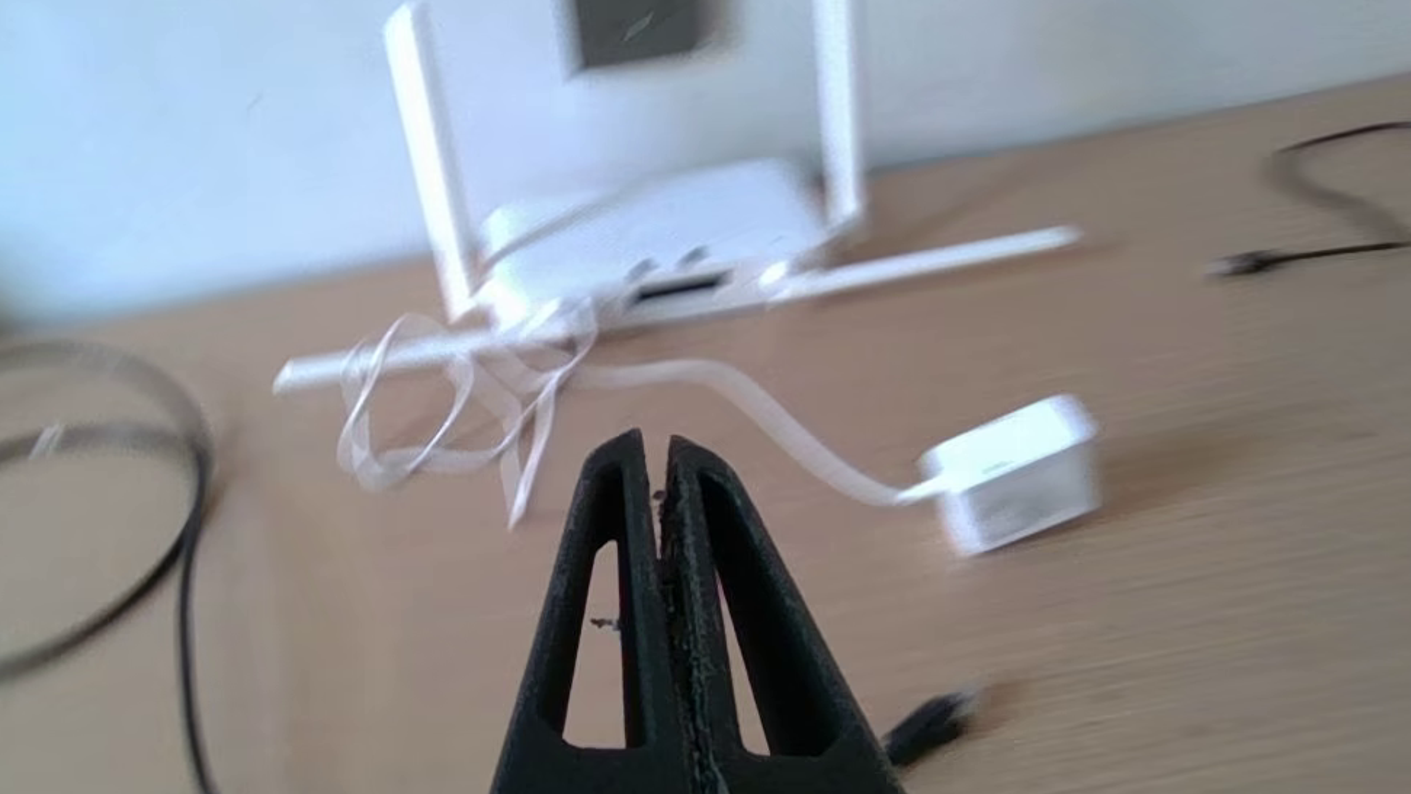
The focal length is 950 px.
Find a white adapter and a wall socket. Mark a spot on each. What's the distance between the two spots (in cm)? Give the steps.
White adapter: pixel (1009, 474), depth ≈ 37.2 cm
Wall socket: pixel (660, 31), depth ≈ 58.5 cm
Offset across the image ≈ 30.7 cm
Depth offset = 58.5 − 37.2 = 21.3 cm
Distance = √(offset across the image² + depth offset²) = √(30.7² + 21.3²) = 37.4 cm
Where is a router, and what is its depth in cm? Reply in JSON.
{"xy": [711, 242], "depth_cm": 54.9}
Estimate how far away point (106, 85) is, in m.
0.575
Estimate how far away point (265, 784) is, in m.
0.360
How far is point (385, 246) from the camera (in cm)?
66.4
